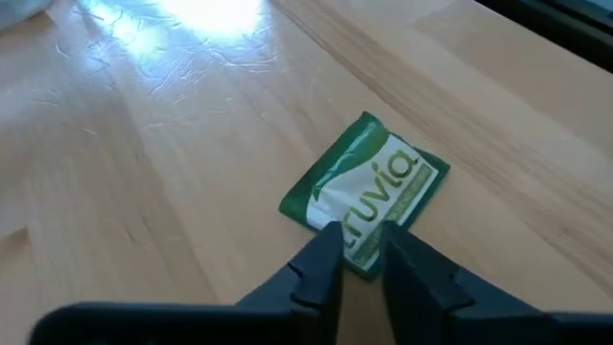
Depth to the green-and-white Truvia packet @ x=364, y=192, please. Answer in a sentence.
The green-and-white Truvia packet @ x=364, y=192 sits 11.6 centimetres from the camera.

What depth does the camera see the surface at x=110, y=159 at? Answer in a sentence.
The depth of the surface at x=110, y=159 is 13.5 centimetres.

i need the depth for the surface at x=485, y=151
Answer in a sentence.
The distance between the camera and the surface at x=485, y=151 comes out to 12.1 centimetres.

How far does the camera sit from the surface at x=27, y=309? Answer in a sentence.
The surface at x=27, y=309 appears at a camera distance of 10.4 centimetres.

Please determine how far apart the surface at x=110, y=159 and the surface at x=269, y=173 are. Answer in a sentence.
The Euclidean distance from the surface at x=110, y=159 to the surface at x=269, y=173 measures 6.4 centimetres.

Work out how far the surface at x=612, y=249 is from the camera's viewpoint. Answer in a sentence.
The distance from the camera to the surface at x=612, y=249 is 9.8 centimetres.

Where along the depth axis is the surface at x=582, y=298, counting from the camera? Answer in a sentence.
In this image, the depth of the surface at x=582, y=298 is roughly 9.1 centimetres.

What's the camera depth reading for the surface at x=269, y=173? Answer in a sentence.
The distance between the camera and the surface at x=269, y=173 comes out to 12.4 centimetres.

